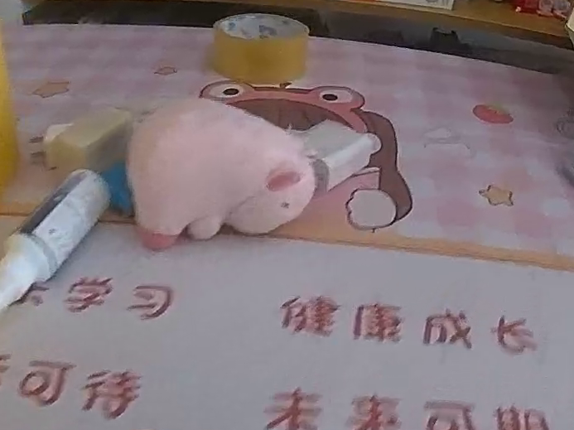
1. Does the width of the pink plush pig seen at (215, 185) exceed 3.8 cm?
yes
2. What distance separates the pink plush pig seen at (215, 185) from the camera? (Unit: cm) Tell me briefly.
Along the camera's viewing axis, the pink plush pig seen at (215, 185) is 33.0 cm out.
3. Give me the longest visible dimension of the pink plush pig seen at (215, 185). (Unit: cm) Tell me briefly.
At full length, the pink plush pig seen at (215, 185) measures close to 10.6 cm.
